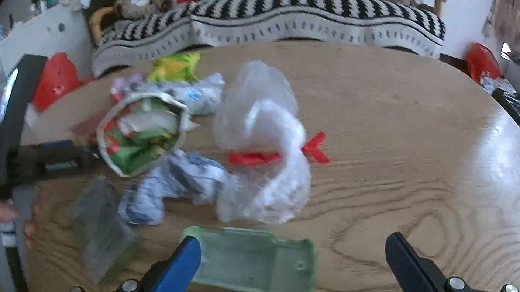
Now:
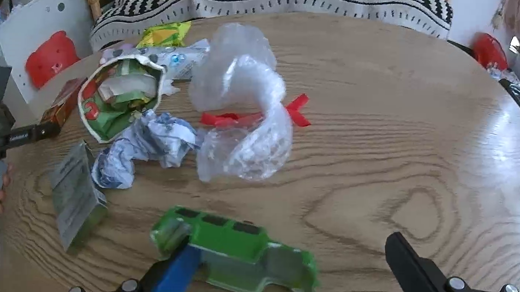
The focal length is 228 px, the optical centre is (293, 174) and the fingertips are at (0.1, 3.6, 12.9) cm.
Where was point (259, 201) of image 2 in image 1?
[292, 234]
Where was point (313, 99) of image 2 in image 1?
[329, 134]
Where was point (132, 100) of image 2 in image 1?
[155, 137]
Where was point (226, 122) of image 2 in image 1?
[255, 163]
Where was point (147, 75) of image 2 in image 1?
[169, 112]
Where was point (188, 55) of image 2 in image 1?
[204, 90]
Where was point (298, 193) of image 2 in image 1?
[326, 224]
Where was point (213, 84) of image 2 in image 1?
[237, 125]
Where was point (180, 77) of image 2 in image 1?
[197, 112]
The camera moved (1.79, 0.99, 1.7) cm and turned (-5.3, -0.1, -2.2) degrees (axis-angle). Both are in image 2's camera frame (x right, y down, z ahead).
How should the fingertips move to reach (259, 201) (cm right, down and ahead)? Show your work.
Match in image 1: (292, 234)
Lens distortion: small
With the camera's turn undone = (292, 234) rotated by (5.3, 0.1, 2.2) degrees = (291, 212)
Disparity in x = 291 - 259 = 32 px
Pixels from centre = 291 - 293 = -2 px
Depth = (focal length × move right - pixels from centre × move ahead) / disparity = (228 × 1.79 - (-2) × 1.7) / 32 = (408.12 - (-3.4)) / 32 = 411.52 / 32 = 12.9 cm
Right of the camera = (x - centre x) × depth / focal length = (259 - 293) × 12.9 / 228 = -1.9 cm
Down from the camera = (y - centre y) × depth / focal length = (201 - 174) × 12.9 / 228 = 1.5 cm
From the fingertips = (right, down, depth) - fingertips = (-1.9, 1.5, 12.9) - (0.1, 3.6, 12.9) = (-2.0, -2.1, 0.0) cm
Between the fingers? no
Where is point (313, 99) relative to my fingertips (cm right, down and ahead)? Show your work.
Match in image 1: (329, 134)
Lens distortion: small
With the camera's turn undone = (329, 134) rotated by (5.3, 0.1, 2.2) degrees = (332, 113)
Disparity in x = 332 - 313 = 19 px
Pixels from centre = 332 - 293 = 39 px
Depth = (focal length × move right - pixels from centre × move ahead) / disparity = (228 × 1.79 - 39 × 1.7) / 19 = (408.12 - 66.3) / 19 = 341.82 / 19 = 18.0 cm
Right of the camera ≈ 1.7 cm
Down from the camera ≈ -6.2 cm
From the fingertips = (right, down, depth) - fingertips = (1.7, -6.2, 18.0) - (0.1, 3.6, 12.9) = (1.6, -9.8, 5.1) cm
Between the fingers? no
